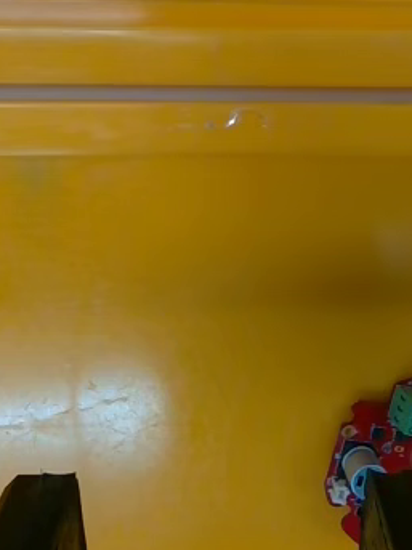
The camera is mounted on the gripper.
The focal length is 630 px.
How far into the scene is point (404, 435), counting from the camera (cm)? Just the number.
28.3
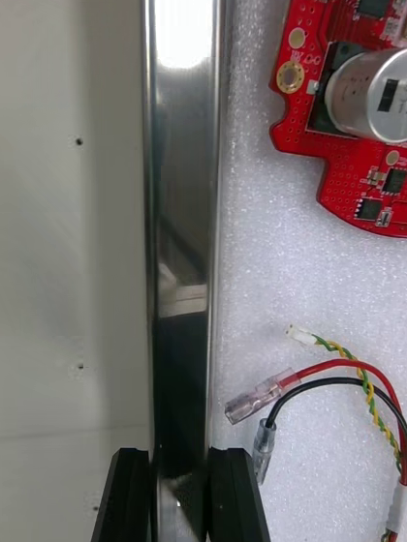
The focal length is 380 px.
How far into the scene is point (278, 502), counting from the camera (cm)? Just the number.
15.1
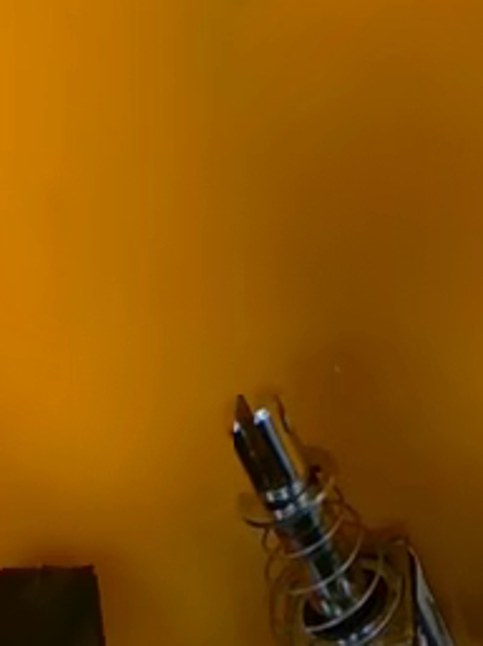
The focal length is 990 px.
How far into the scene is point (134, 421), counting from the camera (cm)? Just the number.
10.1
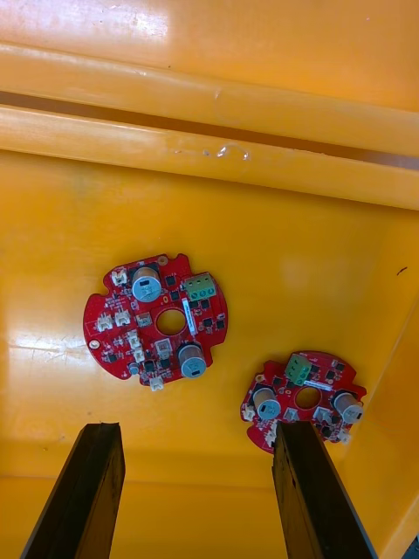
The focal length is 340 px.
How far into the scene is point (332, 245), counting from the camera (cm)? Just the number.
21.1
